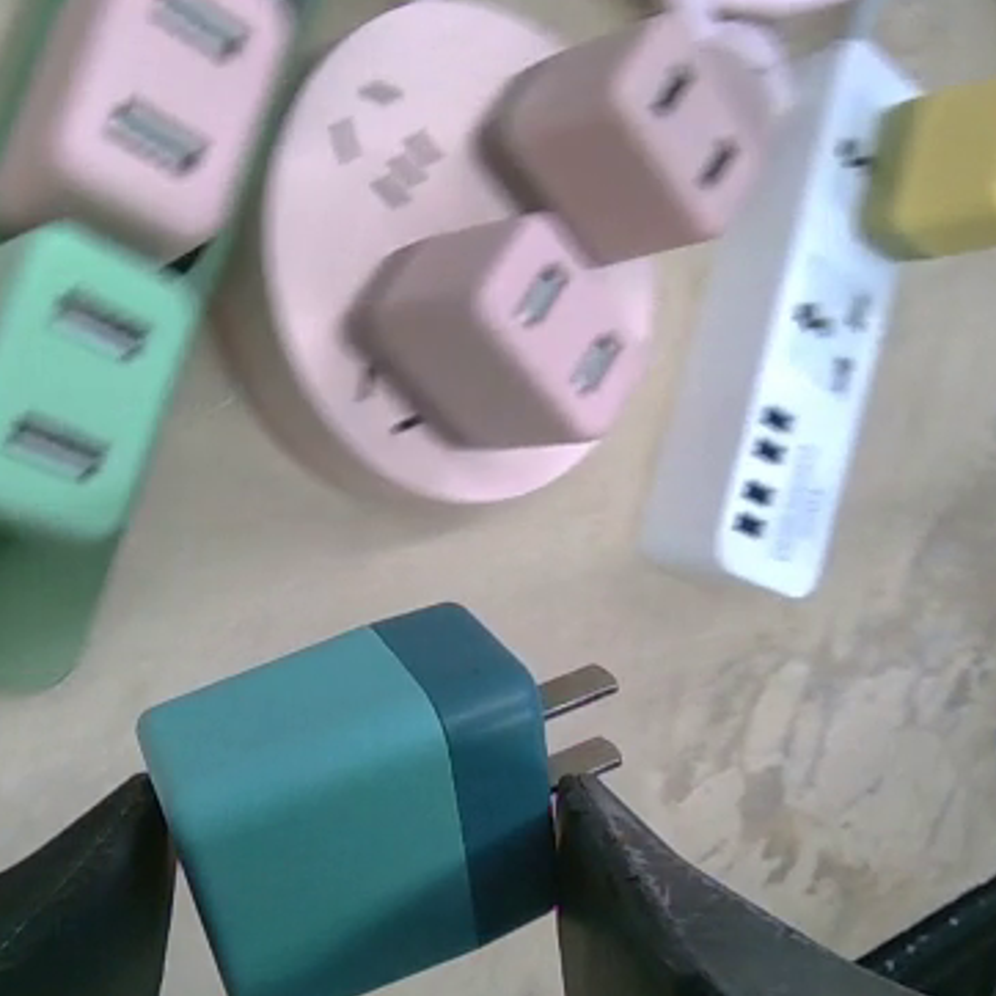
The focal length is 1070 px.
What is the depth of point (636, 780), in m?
0.335
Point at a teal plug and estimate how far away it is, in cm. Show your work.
Location: (356, 785)
Opposite edges: (188, 878), (542, 741)
Apparent size = √((542 − 188)² + (878 − 741)²) = 380 px
Actual size ≈ 4.3 cm
Distance = focal length × actual size ÷ apparent size = 1070 × 4.3 ÷ 380 = 12.1 cm
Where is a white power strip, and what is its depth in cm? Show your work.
Location: (796, 304)
Opposite edges: (726, 573), (864, 43)
Apparent size = √((864 − 726)² + (573 − 43)²) = 548 px
Actual size ≈ 15.7 cm
Distance = focal length × actual size ÷ apparent size = 1070 × 15.7 ÷ 548 = 30.7 cm
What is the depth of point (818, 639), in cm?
37.9
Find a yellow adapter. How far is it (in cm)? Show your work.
Location: (975, 160)
Opposite edges: (957, 86), (989, 246)
Apparent size = √((989 − 957)² + (246 − 86)²) = 163 px
Actual size ≈ 4.4 cm
Distance = focal length × actual size ÷ apparent size = 1070 × 4.4 ÷ 163 = 28.9 cm
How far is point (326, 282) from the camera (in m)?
0.217
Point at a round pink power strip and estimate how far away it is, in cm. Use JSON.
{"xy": [375, 166], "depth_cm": 22.0}
